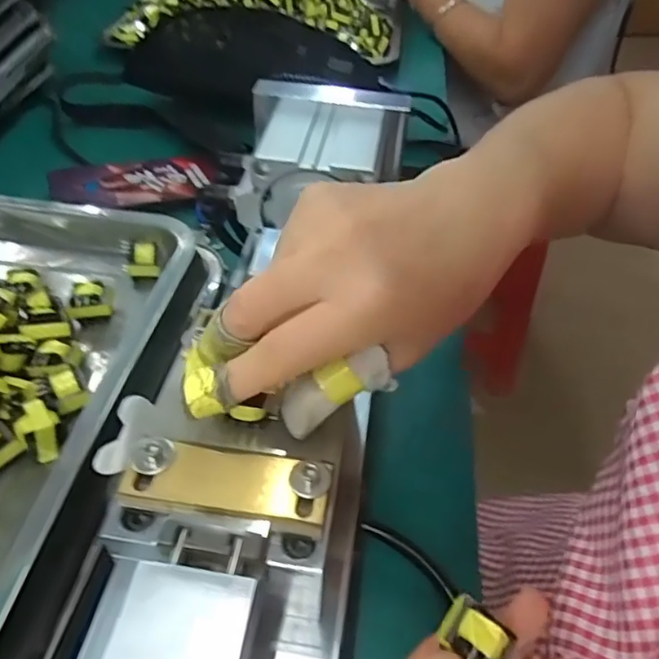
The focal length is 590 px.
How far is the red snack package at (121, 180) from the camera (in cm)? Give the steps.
Endpoints: (49, 190), (216, 175)
Actual size ≈ 15.1 cm
Size in pixels = sqrt((216 - 49)^2 + (190 - 175)^2) = 168 px
Distance = focal length * actual size / size in pixels = 590 * 15.1 / 168 = 53.0 cm
